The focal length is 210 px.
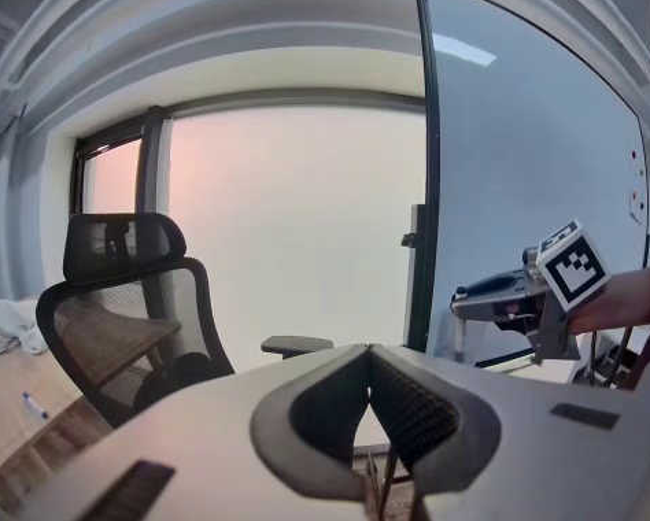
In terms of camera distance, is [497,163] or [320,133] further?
[320,133]

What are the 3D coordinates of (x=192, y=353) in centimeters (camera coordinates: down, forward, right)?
(29.7, 60.6, -43.0)

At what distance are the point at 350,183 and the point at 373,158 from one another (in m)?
0.176

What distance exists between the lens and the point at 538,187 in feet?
0.870

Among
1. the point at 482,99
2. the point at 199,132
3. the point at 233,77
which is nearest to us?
the point at 482,99

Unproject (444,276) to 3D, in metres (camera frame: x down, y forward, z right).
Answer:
(0.029, 0.310, 0.200)

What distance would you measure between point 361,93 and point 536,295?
1.102 m

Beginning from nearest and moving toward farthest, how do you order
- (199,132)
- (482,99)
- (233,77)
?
(482,99), (233,77), (199,132)

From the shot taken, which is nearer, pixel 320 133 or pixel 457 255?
pixel 457 255

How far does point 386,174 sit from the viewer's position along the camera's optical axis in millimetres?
948

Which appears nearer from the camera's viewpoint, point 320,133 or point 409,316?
point 409,316

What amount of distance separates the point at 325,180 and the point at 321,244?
320 mm

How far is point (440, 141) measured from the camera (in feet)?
0.883

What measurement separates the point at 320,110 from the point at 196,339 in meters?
1.128

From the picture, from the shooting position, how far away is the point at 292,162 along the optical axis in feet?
3.187

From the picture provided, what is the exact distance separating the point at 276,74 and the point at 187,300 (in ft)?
3.225

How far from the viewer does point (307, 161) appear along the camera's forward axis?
96.5cm

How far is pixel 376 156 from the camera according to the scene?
936 mm

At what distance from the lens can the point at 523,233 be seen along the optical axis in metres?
0.285

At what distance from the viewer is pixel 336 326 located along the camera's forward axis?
1.099 m

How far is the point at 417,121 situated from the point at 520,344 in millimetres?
1098

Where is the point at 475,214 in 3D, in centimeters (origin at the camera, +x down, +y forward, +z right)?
(-7.6, 28.7, 25.2)

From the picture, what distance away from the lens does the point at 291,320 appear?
3.637 ft
